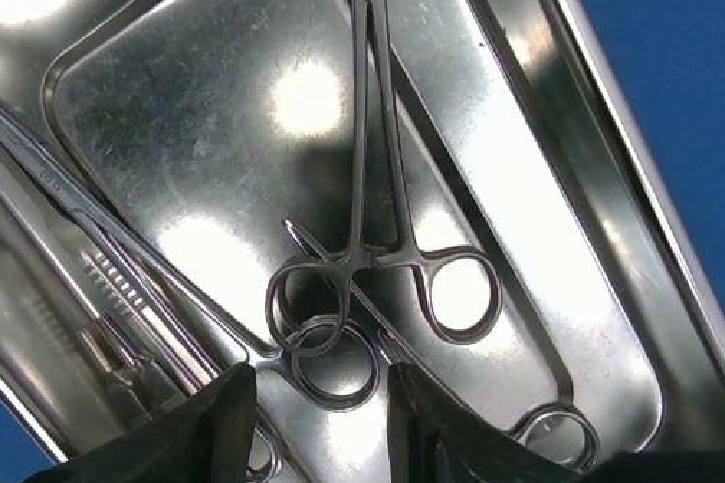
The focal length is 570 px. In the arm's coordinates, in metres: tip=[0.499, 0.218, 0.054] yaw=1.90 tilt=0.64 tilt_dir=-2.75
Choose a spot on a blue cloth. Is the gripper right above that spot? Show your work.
Blue cloth: pixel (705, 36)
Where the gripper would land: (325, 346)
Error right in the image: about 0.103 m
Error up in the image: about 0.087 m
Image right, in the arm's axes = (cos(yaw), sin(yaw)) = (cos(1.90), sin(1.90)) = (-0.323, 0.946)
Image up, in the arm's axes = (-sin(yaw), cos(yaw)) = (-0.946, -0.323)
Move = error right * image right + error up * image up = 0.103 * (-0.323, 0.946) + 0.087 * (-0.946, -0.323) = (-0.116, 0.069) m
Target = tip + move = (0.499, 0.218) + (-0.116, 0.069) = (0.383, 0.287) m
Length of the move = sqrt((-0.116)^2 + 0.069^2) = 0.135 m
Lined up (within 0.02 m)? 0.135 >= 0.02, so no
